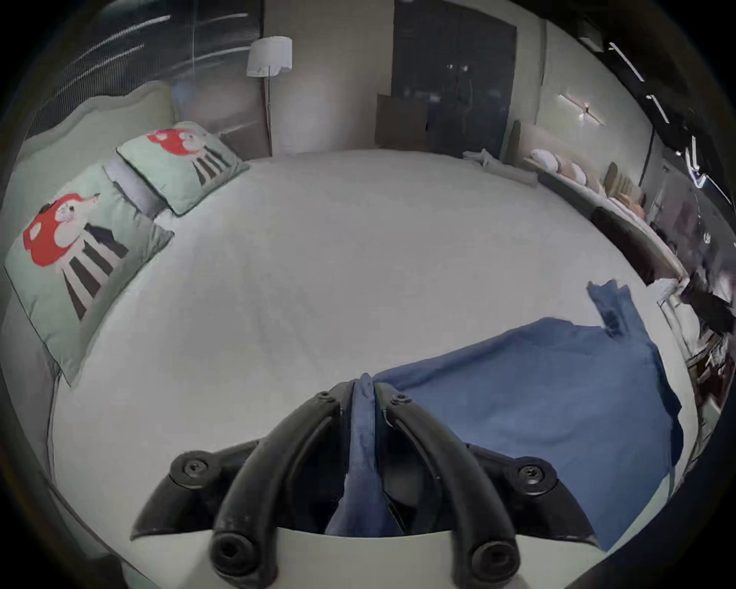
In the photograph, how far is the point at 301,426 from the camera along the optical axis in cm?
6.7

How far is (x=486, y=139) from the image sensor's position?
198.7cm

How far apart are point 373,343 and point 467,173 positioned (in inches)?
30.08

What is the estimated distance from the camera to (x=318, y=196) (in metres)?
0.465

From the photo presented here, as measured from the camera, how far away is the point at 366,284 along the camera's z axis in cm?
27.0

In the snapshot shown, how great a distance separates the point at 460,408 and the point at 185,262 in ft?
1.519

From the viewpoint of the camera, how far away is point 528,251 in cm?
34.1

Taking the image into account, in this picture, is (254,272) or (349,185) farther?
(349,185)

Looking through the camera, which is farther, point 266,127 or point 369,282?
point 266,127

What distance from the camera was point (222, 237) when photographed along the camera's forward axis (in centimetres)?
35.6

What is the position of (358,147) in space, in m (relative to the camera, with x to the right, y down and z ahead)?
(-0.108, -1.627, 2.062)

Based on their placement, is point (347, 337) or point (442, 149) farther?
point (442, 149)

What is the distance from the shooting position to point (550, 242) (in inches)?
14.86

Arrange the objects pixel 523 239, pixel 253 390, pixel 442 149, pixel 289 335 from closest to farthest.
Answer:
1. pixel 253 390
2. pixel 289 335
3. pixel 523 239
4. pixel 442 149

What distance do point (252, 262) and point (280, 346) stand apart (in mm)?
164

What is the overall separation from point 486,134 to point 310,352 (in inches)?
119.68

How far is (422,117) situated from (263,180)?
1380mm

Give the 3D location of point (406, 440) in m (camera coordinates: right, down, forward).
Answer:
(0.014, 0.054, 0.068)

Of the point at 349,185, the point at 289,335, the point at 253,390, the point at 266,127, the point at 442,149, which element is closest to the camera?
the point at 253,390

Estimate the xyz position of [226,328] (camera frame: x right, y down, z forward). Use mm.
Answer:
(-167, 41, 220)

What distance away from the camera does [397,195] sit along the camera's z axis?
18.55 inches

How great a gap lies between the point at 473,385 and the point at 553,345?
12.5cm

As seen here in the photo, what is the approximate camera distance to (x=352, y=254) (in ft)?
1.021
